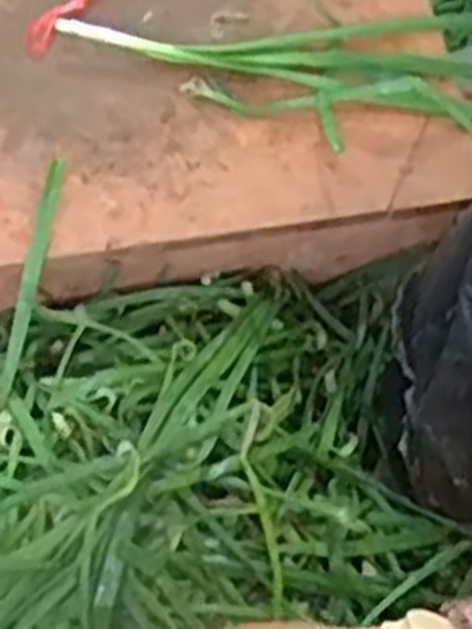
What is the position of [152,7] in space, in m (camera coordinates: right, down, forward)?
(-0.056, -0.205, 0.677)

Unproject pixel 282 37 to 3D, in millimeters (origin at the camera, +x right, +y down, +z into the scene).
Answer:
(30, -180, 668)

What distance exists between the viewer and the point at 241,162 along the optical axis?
2.101ft

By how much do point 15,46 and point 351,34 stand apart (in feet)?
0.72

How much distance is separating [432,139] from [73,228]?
0.770 ft

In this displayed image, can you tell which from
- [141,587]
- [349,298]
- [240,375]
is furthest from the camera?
[349,298]

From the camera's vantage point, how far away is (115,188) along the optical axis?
626 mm

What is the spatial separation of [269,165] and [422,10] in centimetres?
17.0

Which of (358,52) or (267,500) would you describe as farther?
(358,52)

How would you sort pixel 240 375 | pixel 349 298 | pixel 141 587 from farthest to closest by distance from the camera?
pixel 349 298
pixel 240 375
pixel 141 587

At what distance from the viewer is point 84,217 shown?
0.61 metres

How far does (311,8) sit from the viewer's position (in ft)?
2.27

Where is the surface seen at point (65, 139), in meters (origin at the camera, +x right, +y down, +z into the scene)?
(-0.108, -0.110, 0.634)

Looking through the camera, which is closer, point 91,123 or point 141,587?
point 141,587

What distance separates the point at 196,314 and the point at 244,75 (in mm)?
159

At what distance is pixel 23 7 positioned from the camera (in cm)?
66.8

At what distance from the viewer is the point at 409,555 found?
2.071 feet

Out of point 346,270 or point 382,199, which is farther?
point 346,270

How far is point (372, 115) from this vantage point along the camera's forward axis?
65.4 centimetres

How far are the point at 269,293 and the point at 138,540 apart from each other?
0.20 meters

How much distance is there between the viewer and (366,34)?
67.4 centimetres

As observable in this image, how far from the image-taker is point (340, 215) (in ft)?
2.07

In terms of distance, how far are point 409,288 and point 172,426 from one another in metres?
0.23
